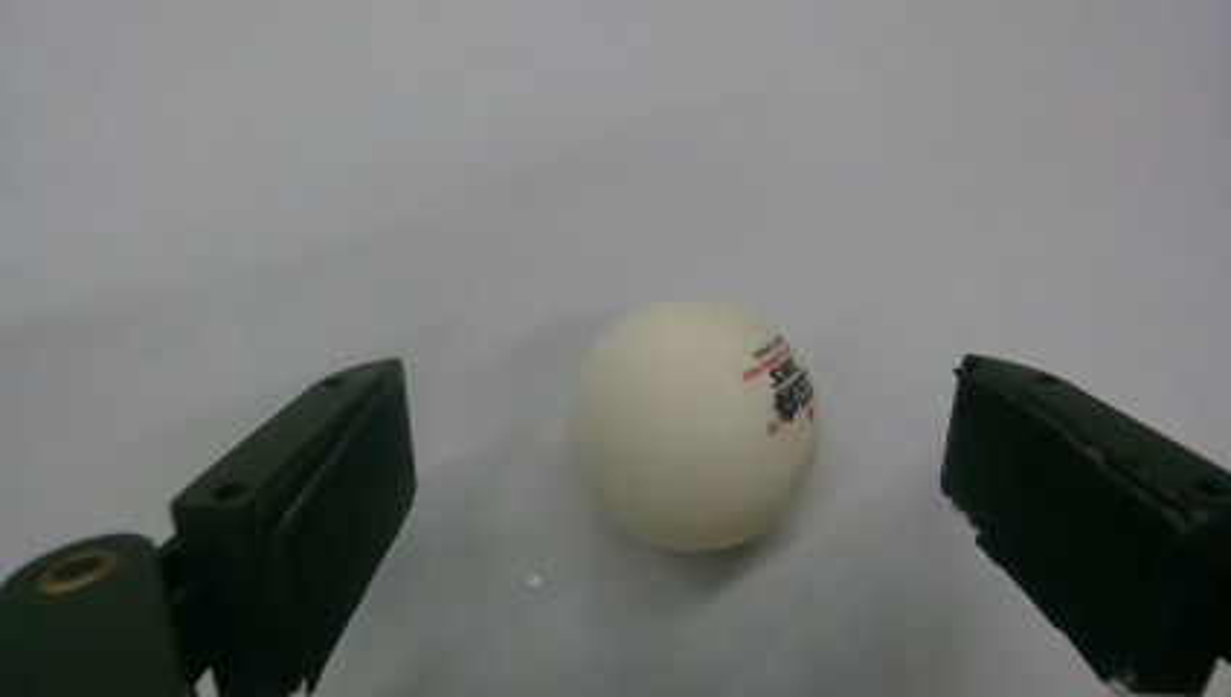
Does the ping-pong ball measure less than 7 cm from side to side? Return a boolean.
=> True
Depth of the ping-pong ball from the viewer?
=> Approx. 8.6 cm
